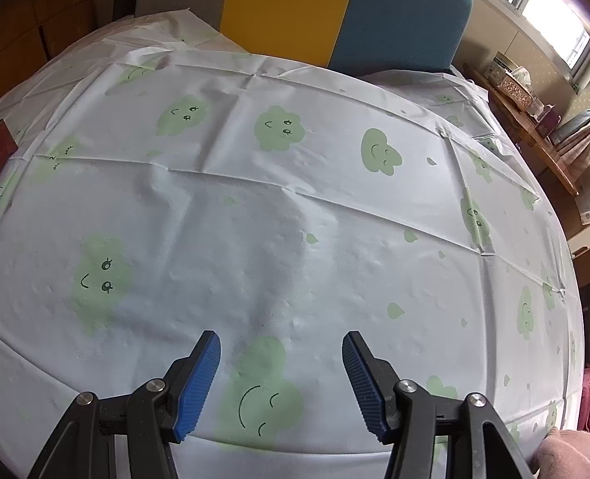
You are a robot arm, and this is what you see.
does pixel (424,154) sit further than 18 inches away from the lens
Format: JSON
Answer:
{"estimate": false}
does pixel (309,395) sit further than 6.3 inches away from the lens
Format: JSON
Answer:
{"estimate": false}
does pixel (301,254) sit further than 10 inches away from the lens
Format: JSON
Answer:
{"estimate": false}
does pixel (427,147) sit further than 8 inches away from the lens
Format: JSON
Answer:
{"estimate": true}
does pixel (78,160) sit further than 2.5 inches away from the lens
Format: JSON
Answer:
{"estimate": true}
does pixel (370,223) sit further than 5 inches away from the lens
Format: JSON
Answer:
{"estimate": true}
